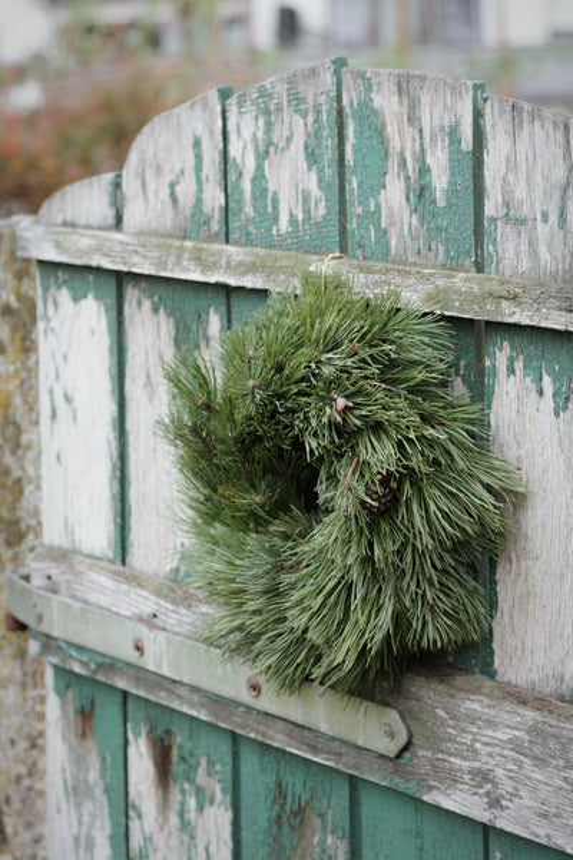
Edge to edge, the evergreen wreath located at (335, 488) spans 0.34 m.
In this image, the depth of the evergreen wreath located at (335, 488) is roughly 1.28 m.
